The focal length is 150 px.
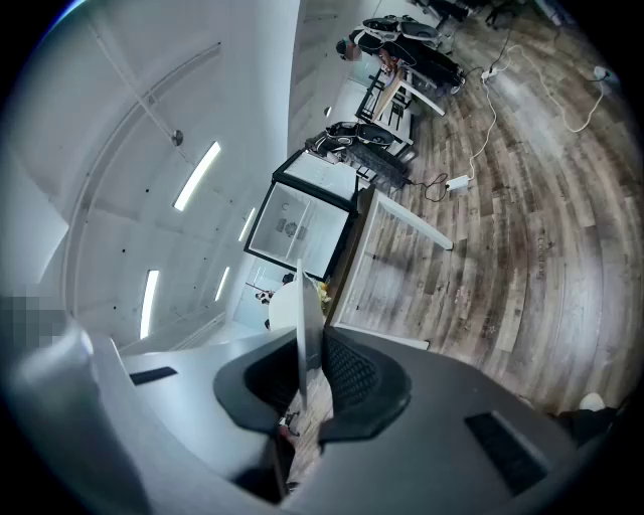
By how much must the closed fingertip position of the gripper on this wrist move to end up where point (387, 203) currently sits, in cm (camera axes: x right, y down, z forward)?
(37.9, -34.1, 68.2)

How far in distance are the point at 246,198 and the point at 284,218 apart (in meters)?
4.187

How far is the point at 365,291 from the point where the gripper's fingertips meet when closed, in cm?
196.1

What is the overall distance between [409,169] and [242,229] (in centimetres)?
458.3

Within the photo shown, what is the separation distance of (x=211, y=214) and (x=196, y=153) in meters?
1.840

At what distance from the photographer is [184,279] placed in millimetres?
3358

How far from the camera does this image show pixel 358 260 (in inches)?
27.83

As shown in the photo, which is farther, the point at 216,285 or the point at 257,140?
the point at 216,285

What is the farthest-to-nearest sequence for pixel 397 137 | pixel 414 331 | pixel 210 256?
pixel 210 256
pixel 397 137
pixel 414 331

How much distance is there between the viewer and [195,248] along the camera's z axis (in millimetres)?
3513

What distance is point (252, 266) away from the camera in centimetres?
466.8

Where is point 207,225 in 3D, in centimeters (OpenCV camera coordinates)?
(-311.7, -80.0, 355.6)

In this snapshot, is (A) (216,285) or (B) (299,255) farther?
(A) (216,285)

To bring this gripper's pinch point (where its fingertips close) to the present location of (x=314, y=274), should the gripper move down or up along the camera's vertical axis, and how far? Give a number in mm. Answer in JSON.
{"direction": "down", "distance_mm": 49}

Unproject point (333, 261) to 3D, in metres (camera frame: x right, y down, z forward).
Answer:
(0.064, 0.033, 0.815)

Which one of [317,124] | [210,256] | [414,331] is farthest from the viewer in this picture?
[210,256]

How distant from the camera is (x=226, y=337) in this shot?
4.224 meters

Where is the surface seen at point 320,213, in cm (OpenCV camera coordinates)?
(-0.8, -27.2, 97.9)

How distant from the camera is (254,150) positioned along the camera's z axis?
3.221m

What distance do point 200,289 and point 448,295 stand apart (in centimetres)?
579.5

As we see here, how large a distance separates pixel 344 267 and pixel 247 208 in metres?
4.699

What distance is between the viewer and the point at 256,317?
4643 millimetres

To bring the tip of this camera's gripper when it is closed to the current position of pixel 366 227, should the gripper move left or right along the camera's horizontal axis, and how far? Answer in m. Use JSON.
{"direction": "right", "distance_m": 0.230}

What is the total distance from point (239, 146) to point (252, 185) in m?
1.297

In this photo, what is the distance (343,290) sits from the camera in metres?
0.683

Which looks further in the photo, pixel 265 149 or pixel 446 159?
pixel 265 149

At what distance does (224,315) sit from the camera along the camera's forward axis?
177.00 inches
